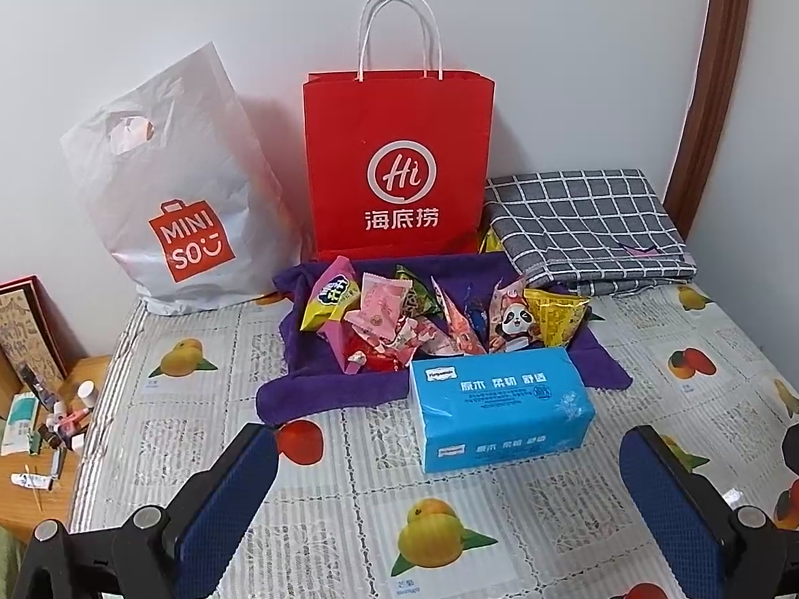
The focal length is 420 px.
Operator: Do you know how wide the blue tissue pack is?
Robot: I'd estimate 9.9 centimetres.
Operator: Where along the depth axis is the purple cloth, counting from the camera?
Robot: The depth is 37.8 centimetres.
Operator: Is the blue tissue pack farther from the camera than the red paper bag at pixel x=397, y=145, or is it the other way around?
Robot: It would be the red paper bag.
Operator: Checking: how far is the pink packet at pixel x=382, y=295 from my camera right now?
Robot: Approximately 42.7 centimetres.
